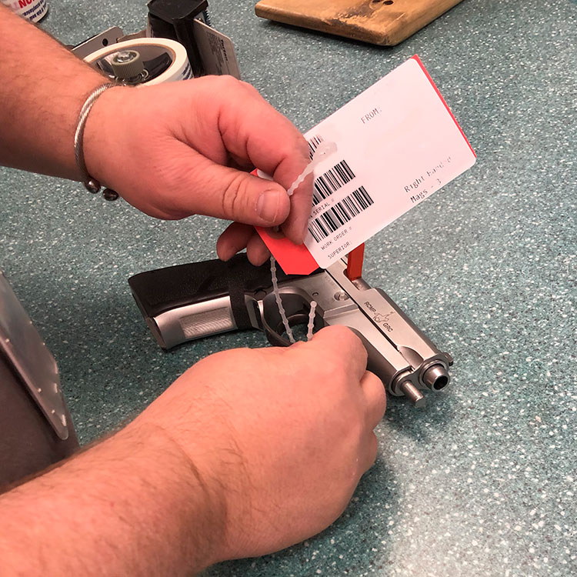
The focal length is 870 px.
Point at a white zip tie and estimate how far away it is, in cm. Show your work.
Position in the image: (297, 182)
Opposite edges: (291, 342), (323, 142)
Size in pixels = sqrt((323 - 291)**2 + (342 - 142)**2) = 203 px
True size ~ 11.5 cm
Distance = focal length * true size / size in pixels = 870 * 11.5 / 203 = 49.3 cm
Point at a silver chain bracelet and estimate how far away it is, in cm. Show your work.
Position in the image: (80, 147)
Opposite edges: (91, 93), (92, 193)
Size in pixels = sqrt((92 - 91)**2 + (193 - 93)**2) = 100 px
True size ~ 6.1 cm
Distance = focal length * true size / size in pixels = 870 * 6.1 / 100 = 53.1 cm
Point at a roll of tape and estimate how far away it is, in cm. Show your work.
Position in the image: (149, 55)
Opposite edges: (89, 54), (189, 63)
Size in pixels = sqrt((189 - 89)**2 + (63 - 54)**2) = 100 px
True size ~ 8.2 cm
Distance = focal length * true size / size in pixels = 870 * 8.2 / 100 = 71.3 cm
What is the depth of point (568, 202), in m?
0.608
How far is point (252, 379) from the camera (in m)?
0.453
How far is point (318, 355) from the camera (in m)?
0.467
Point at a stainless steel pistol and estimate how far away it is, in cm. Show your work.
Position in the image: (258, 308)
Opposite edges: (131, 278), (451, 359)
Size in pixels = sqrt((451 - 131)**2 + (359 - 278)**2) = 330 px
True size ~ 21.1 cm
Distance = focal length * true size / size in pixels = 870 * 21.1 / 330 = 55.6 cm
